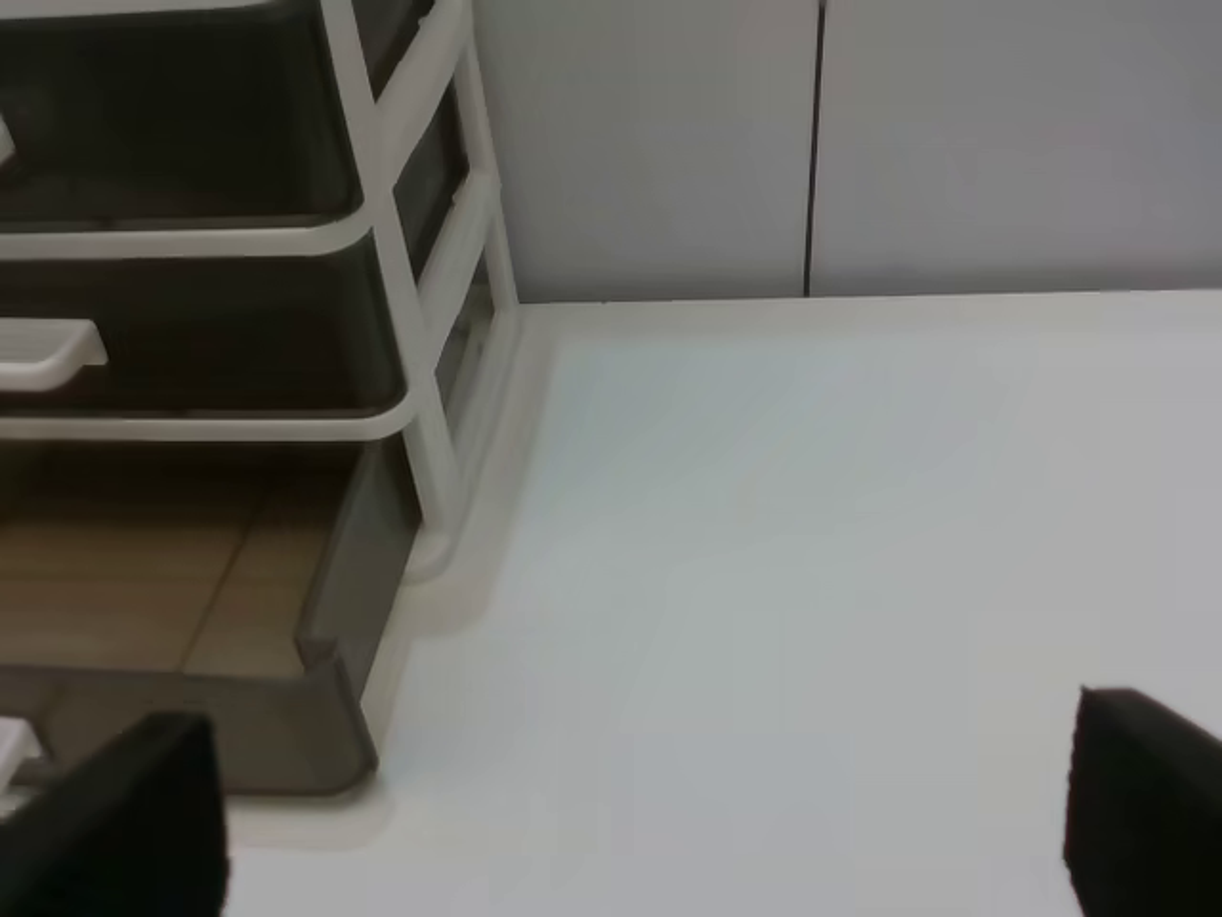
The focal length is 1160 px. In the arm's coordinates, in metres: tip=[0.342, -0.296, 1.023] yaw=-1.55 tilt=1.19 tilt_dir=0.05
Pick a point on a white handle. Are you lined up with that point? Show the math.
White handle: at (44, 352)
Spot straight below the gripper: below the picture
Gap right in the picture: about -0.213 m
Gap up in the picture: about 0.272 m
Picture right, in the arm's axes = (cos(yaw), sin(yaw)) = (cos(-1.55), sin(-1.55)) = (0.021, -1.000)
Picture up, in the arm's axes = (-sin(yaw), cos(yaw)) = (1.000, 0.021)
Move = gap right * picture right + gap up * picture up = -0.213 * (0.021, -1.000) + 0.272 * (1.000, 0.021) = (0.268, 0.219) m
Goal = tip + move = (0.342, -0.296) + (0.268, 0.219) = (0.610, -0.077) m
Length of the move = sqrt(0.268^2 + 0.219^2) = 0.346 m
Lined up (within 0.02 m)? 0.346 >= 0.02, so no
